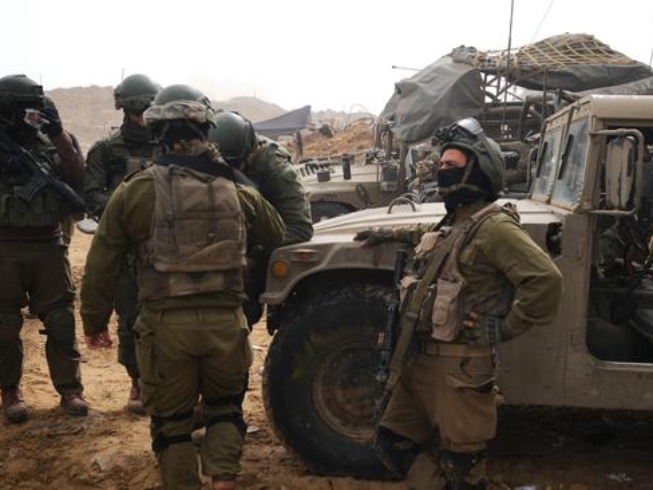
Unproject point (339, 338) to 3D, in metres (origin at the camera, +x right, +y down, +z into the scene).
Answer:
(0.06, 0.46, 3.48)

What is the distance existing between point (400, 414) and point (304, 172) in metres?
8.83

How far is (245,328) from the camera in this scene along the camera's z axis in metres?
2.99

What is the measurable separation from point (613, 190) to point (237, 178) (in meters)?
1.64

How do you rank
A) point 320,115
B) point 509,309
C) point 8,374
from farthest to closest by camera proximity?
point 320,115, point 8,374, point 509,309

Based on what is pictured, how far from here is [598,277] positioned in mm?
3663

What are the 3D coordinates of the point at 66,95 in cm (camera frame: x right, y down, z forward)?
(-2053, -1180, 5668)

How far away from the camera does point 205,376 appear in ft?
9.82

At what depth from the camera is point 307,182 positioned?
1038 cm

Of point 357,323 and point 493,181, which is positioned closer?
point 493,181

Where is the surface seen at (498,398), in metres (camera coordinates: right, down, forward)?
(1.01, 0.90, 4.07)

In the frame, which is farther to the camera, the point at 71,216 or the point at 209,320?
the point at 71,216

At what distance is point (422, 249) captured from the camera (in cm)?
269

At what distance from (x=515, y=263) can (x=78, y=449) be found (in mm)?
2723

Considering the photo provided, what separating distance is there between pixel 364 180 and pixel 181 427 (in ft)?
24.4

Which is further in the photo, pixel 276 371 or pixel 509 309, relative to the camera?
pixel 276 371

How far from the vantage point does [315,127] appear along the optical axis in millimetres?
33054

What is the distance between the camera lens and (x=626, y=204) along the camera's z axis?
9.19ft

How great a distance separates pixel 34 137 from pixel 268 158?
1.55m

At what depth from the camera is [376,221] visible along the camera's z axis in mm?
3891

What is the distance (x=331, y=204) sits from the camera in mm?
9911

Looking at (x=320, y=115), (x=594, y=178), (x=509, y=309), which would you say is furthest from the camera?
(x=320, y=115)

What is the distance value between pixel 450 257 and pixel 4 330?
9.42 ft
